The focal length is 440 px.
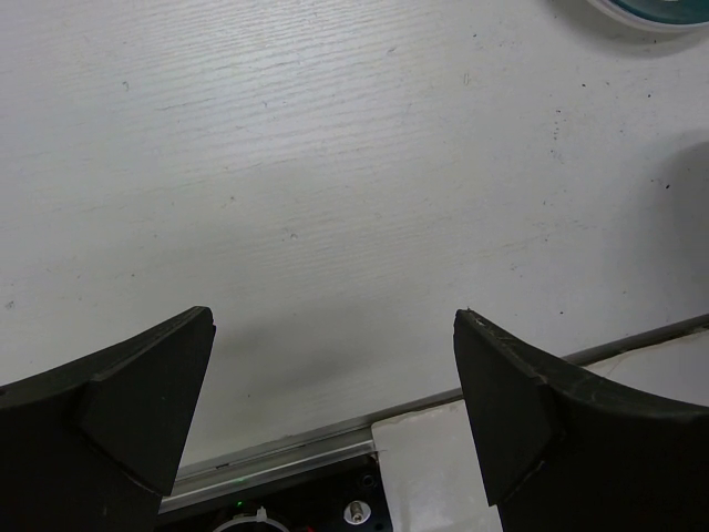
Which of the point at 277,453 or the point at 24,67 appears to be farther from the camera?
the point at 277,453

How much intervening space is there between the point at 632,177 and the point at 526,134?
0.084m

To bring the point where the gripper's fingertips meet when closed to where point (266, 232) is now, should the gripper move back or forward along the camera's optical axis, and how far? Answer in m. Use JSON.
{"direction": "forward", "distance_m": 0.116}

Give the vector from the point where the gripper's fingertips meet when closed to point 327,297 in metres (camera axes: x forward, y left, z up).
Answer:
(0.130, 0.007, -0.001)

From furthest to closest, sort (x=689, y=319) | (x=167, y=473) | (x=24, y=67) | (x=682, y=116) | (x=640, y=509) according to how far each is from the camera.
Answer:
(x=689, y=319) → (x=682, y=116) → (x=24, y=67) → (x=167, y=473) → (x=640, y=509)

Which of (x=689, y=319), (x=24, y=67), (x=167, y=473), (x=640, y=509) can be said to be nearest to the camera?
(x=640, y=509)

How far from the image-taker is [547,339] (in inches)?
12.18

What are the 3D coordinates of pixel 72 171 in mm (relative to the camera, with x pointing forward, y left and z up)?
(242, 154, 56)

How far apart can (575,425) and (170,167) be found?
24.2 centimetres

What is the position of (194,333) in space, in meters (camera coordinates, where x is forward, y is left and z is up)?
(0.134, 0.047, -0.019)

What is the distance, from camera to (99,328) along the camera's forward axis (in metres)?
0.263

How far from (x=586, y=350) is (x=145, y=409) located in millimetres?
311

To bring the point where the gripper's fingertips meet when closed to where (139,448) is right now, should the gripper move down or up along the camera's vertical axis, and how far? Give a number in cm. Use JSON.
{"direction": "down", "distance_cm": 2.5}

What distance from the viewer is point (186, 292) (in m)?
0.266

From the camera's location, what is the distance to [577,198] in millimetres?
290

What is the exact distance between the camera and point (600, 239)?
0.980 feet

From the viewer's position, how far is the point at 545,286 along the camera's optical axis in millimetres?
300

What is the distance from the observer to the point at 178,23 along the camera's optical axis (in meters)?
0.234

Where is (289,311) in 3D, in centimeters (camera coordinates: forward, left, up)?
(27.8, 3.6, -2.7)

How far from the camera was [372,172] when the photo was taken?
26.6 cm

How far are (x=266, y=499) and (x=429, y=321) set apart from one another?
0.165m

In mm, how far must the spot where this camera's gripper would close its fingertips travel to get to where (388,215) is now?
138

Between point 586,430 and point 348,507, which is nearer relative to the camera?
point 586,430

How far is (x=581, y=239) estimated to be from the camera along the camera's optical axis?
0.972ft

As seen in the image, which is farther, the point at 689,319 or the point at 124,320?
the point at 689,319

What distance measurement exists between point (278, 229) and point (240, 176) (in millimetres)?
38

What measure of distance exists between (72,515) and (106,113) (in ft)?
0.732
